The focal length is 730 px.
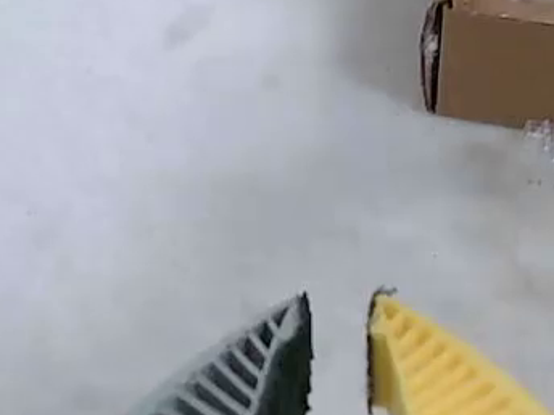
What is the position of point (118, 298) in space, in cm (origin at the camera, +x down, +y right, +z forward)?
(3.0, -5.2, 25.3)

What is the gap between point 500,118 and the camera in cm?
25.9

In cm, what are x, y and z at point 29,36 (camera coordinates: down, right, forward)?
(-7.3, -10.3, 31.9)

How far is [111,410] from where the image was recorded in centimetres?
23.2

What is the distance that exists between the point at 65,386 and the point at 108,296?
0.102ft

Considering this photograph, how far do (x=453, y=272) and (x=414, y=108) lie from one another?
0.227 ft

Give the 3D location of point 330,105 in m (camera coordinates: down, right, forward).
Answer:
(-0.039, 0.021, 0.278)

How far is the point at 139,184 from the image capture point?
27.4cm

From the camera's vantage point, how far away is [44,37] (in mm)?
317

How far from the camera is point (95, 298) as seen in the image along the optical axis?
25.4cm

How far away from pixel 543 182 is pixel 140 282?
0.469 ft

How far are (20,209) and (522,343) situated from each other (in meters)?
0.182

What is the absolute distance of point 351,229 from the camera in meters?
0.250

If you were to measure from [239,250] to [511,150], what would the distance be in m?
0.103

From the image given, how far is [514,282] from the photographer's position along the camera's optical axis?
0.759ft

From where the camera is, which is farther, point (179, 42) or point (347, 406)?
point (179, 42)

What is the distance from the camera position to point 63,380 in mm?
241

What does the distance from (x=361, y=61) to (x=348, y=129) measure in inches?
1.30

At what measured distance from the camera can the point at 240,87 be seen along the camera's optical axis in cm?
28.9
